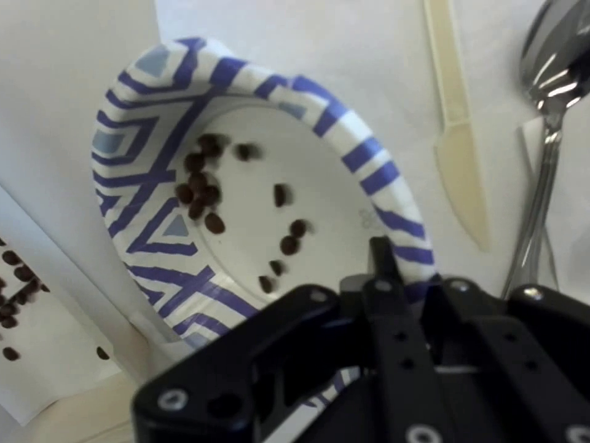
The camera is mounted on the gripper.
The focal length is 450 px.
Question: From where the camera is, is the spot at <46, 181> the more distant one compared to the wooden knife seen at <456, 147>?
Answer: Yes.

Question: From the camera, how far is the spoon seen at <575, 52>, in cm?
Answer: 16.3

Question: how far between the wooden knife seen at <456, 147> and the spoon seen at <575, 52>
In cm, please.
Answer: 5.5

Question: From the viewpoint of this shot, is the spot at <554, 383> under 20cm away?
Answer: Yes.

Question: Depth order question: does the spot at <546, 34> come after the spot at <16, 156> going away from the camera?
Answer: No.

Question: Quick sanity check: the spot at <187, 234> more than 40cm out from the camera?
Answer: No.

